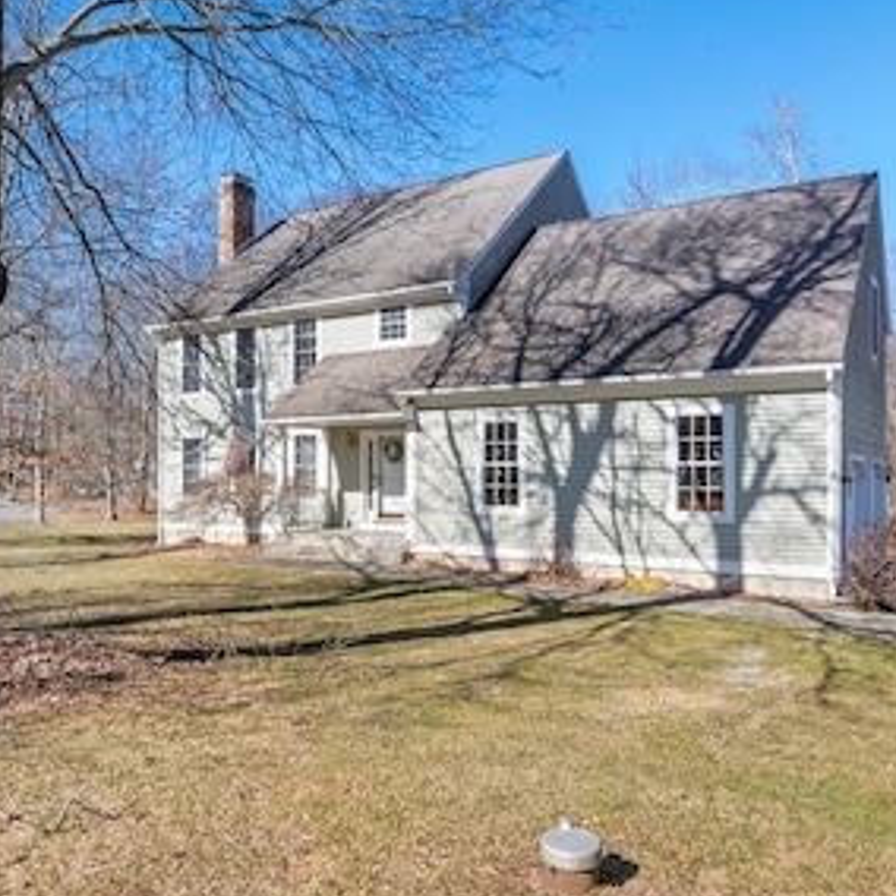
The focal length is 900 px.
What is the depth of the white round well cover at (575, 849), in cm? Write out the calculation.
Opposite edges: (538, 846), (603, 846)
Physical size ≈ 23.5 cm
Size in pixels = 603 − 538 = 65 px
Depth = focal length × physical size / size in pixels = 900 × 23.5 / 65 = 325.4 cm
